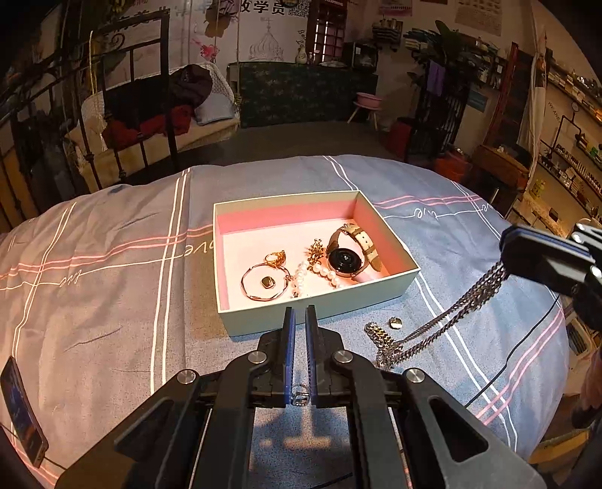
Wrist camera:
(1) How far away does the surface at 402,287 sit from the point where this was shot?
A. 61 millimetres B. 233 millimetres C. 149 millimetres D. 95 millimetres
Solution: B
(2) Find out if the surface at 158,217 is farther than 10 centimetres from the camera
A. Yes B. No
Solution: A
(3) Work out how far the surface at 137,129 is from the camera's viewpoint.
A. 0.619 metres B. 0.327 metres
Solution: A
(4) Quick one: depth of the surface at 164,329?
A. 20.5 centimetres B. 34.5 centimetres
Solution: A
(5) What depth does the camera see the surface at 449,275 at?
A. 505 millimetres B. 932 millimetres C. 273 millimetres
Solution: C
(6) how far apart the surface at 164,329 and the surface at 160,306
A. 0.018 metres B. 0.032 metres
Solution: B
